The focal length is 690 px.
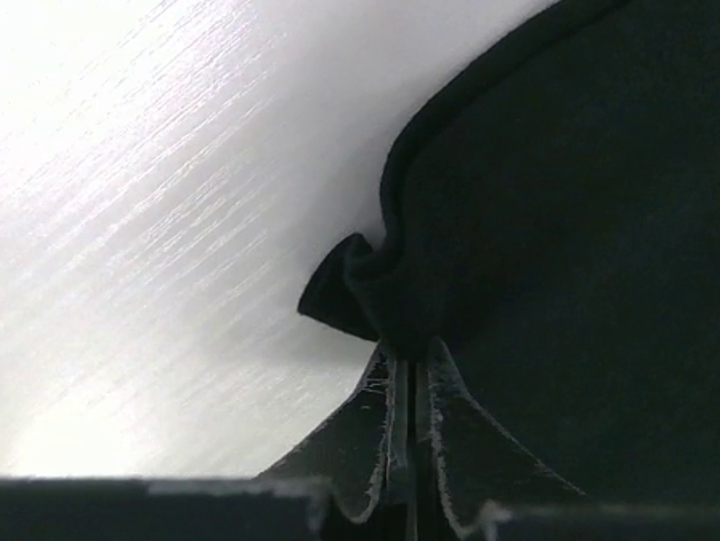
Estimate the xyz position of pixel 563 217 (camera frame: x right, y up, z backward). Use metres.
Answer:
(0.043, 0.011, -0.142)

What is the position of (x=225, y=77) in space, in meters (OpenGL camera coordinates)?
(-0.023, 0.034, -0.123)

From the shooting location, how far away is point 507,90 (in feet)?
0.425

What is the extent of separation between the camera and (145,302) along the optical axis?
140mm

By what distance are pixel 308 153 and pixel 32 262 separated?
0.055 m

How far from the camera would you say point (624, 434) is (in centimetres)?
16.8

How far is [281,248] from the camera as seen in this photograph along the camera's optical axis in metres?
0.139

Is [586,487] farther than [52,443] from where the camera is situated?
Yes

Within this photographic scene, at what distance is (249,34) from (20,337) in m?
0.074

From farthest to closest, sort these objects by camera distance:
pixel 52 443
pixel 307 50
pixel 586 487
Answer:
1. pixel 586 487
2. pixel 52 443
3. pixel 307 50

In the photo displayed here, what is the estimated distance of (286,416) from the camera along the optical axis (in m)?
0.156

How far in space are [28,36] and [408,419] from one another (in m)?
0.087

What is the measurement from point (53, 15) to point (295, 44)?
39 millimetres

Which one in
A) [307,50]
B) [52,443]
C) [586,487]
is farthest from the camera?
[586,487]

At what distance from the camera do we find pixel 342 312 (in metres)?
0.146

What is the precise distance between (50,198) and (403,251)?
0.066m

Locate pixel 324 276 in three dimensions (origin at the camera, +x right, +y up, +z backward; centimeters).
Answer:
(-0.7, -0.1, -14.2)

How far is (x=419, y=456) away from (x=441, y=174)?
0.065 m

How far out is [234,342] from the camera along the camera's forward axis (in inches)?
5.77

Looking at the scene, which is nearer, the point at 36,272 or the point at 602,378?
the point at 36,272

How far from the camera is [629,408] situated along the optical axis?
16.5 cm

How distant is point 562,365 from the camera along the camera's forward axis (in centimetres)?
15.7

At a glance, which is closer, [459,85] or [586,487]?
[459,85]
